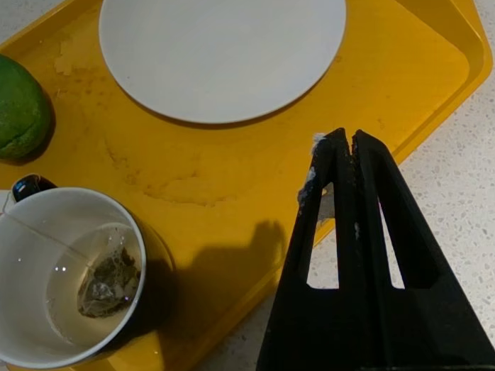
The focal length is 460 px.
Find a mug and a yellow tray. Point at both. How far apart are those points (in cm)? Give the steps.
Mug: at (54, 274), depth ≈ 27.2 cm
Yellow tray: at (419, 13), depth ≈ 40.6 cm
Difference across the image ≈ 31.8 cm
Depth difference = 40.6 − 27.2 = 13.4 cm
Distance = √(difference across the image² + depth difference²) = √(31.8² + 13.4²) = 34.5 cm
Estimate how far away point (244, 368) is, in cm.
30.2
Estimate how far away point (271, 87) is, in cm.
36.7
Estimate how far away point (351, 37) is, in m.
0.40
